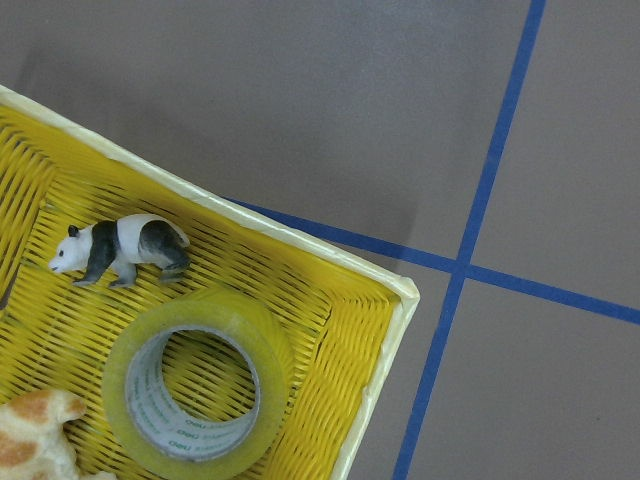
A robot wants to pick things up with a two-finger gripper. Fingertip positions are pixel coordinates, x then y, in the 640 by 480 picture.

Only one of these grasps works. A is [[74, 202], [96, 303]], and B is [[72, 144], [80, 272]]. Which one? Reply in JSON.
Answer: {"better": "A", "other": "finger_hits_object"}

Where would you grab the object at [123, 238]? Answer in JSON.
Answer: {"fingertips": [[88, 206], [121, 306]]}

